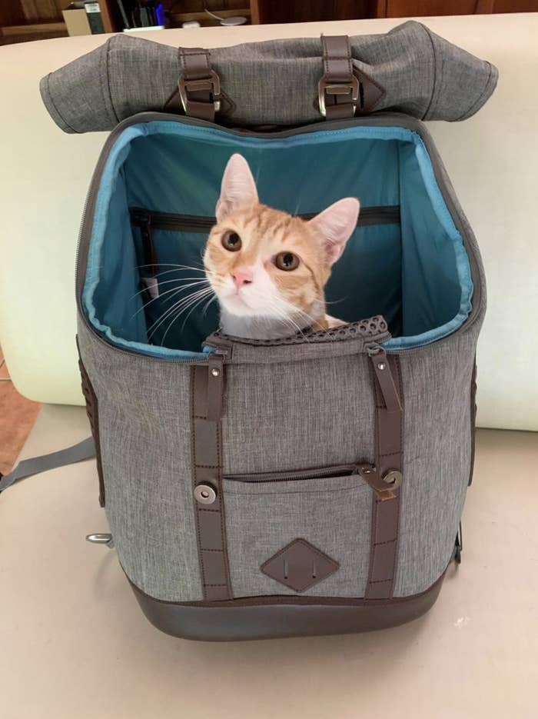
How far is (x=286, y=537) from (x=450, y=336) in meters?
0.26

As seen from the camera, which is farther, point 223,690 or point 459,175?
point 459,175

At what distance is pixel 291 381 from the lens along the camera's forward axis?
55 cm

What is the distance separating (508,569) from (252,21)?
1.59 m

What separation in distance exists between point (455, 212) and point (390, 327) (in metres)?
0.33

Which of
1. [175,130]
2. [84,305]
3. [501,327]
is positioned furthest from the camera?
[501,327]

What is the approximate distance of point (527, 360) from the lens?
895 mm

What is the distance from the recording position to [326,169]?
0.85m

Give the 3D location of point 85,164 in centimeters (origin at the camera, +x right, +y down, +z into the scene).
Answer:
(-26, -28, 84)

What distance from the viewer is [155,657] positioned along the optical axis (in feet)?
2.26

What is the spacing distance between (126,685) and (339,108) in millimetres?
696

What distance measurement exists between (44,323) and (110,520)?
0.43m

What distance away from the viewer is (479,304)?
1.86 ft

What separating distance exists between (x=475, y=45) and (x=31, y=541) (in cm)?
89

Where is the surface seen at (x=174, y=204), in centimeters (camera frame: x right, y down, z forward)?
(-14, -23, 87)

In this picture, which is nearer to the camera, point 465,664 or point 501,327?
point 465,664

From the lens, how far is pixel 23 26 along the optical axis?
2018 millimetres

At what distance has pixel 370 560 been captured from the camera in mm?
630

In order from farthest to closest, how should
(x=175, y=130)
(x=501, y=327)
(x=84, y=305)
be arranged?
(x=501, y=327) > (x=175, y=130) > (x=84, y=305)

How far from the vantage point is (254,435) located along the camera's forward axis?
1.85 feet

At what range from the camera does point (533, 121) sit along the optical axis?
2.49ft

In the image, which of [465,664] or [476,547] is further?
[476,547]

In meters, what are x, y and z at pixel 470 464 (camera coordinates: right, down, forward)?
(0.25, 0.13, 0.73)
